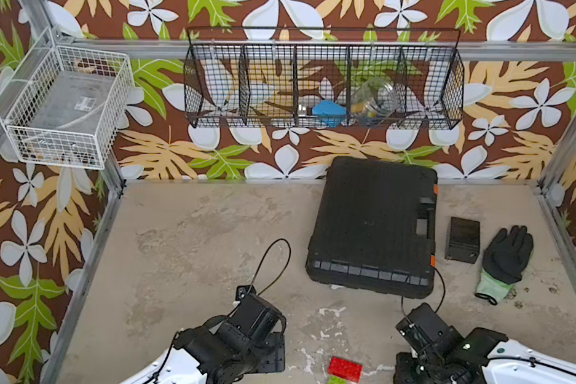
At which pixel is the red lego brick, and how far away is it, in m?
(347, 370), 0.884 m
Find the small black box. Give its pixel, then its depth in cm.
(464, 246), 104.7 cm
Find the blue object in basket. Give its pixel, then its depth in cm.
(329, 112), 96.2 cm
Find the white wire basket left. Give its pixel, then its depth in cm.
(66, 105), 86.7 cm
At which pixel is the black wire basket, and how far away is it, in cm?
(271, 78), 97.7 cm
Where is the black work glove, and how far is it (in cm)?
(504, 258), 105.5 cm
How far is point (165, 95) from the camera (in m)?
1.054
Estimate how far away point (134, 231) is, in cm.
112.8
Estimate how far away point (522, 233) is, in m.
1.106
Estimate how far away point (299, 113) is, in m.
0.958
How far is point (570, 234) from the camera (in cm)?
118.2
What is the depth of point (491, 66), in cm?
100.0
